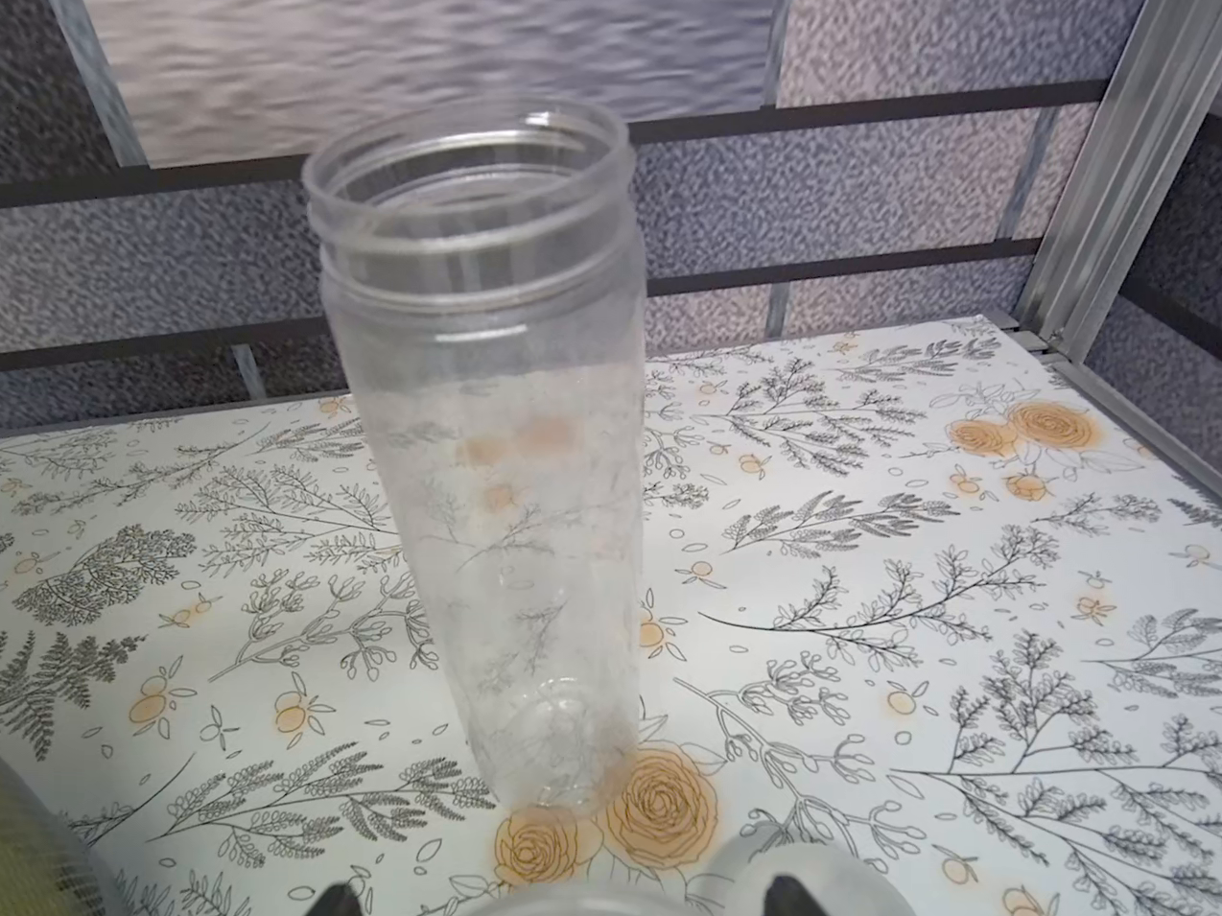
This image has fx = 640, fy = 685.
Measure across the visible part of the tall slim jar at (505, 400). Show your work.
Actual span ≈ 17.6 cm
Edges: (458, 103), (571, 806)
Span in pixels = sqrt((571 - 458)^2 + (806 - 103)^2) = 712 px
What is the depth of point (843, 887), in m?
0.188
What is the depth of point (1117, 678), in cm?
23.6
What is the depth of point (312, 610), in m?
0.278
